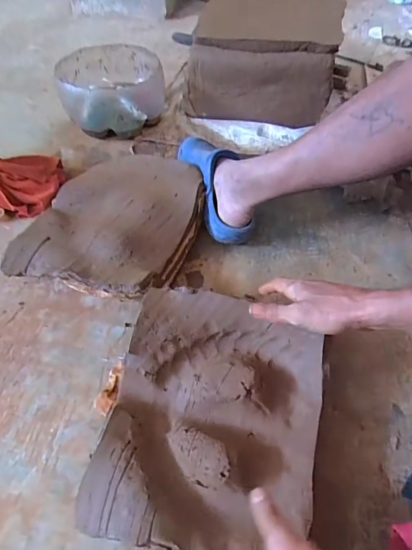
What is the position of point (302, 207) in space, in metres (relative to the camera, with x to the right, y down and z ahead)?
(0.195, -0.137, 0.753)

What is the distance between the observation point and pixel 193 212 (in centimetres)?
64.5

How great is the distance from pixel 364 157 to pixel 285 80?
1.413 ft

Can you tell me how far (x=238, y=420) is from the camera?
0.465 meters

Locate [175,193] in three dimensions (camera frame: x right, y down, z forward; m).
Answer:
(-0.055, -0.146, 0.667)

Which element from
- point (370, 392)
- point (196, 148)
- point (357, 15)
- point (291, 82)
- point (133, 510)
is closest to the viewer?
point (133, 510)

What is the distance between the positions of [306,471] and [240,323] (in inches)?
7.49

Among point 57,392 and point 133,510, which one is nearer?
point 133,510

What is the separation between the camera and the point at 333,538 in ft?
1.406

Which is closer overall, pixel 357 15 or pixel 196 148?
pixel 196 148

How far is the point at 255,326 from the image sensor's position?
0.508 metres

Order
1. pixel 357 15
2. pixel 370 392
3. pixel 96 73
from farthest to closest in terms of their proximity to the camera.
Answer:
pixel 357 15, pixel 96 73, pixel 370 392

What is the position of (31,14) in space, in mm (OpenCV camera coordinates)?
(-633, -944, 1347)

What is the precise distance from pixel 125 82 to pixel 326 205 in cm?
65.1

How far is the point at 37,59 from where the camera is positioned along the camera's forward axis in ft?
3.843

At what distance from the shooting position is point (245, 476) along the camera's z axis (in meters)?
0.410

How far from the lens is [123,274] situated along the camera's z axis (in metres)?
0.575

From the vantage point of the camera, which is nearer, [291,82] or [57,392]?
[57,392]

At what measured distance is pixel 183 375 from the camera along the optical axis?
0.492m

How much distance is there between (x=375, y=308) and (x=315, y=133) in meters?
0.265

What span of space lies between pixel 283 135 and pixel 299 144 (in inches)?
13.71

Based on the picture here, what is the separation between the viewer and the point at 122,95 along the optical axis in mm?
809

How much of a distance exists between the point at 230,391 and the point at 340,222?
43.2 cm
